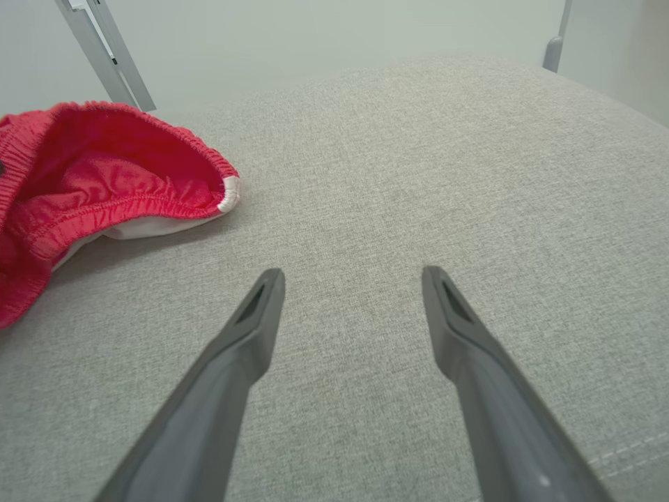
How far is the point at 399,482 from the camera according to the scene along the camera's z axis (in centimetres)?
13.2

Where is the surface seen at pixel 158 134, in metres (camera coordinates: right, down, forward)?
(-0.103, -0.068, 0.200)

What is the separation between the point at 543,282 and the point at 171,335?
0.631ft

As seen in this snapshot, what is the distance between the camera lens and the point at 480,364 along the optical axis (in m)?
0.072

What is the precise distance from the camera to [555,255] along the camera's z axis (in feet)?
0.600

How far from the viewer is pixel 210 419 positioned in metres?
0.062

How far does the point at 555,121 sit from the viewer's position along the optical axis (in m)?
0.271

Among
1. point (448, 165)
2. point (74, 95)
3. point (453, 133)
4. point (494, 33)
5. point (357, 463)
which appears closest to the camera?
point (357, 463)

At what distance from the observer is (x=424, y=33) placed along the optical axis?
2.463 ft

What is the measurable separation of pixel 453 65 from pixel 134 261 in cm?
38.6

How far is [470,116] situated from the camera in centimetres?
28.7

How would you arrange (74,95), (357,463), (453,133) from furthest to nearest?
(74,95), (453,133), (357,463)

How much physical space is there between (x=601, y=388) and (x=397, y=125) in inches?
8.99

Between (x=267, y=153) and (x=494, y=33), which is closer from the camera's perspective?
(x=267, y=153)

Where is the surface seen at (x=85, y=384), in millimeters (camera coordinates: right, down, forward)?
(-121, 65, 165)

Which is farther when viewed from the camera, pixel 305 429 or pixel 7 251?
pixel 7 251

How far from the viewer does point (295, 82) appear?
407mm

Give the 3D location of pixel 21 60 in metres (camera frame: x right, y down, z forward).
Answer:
(-0.589, -0.360, 0.624)

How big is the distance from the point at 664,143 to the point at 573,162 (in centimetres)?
7.9

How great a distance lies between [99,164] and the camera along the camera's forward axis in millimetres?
199

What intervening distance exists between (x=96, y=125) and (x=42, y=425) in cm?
15.7

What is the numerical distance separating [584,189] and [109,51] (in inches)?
31.98

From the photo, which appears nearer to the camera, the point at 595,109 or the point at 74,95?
the point at 595,109
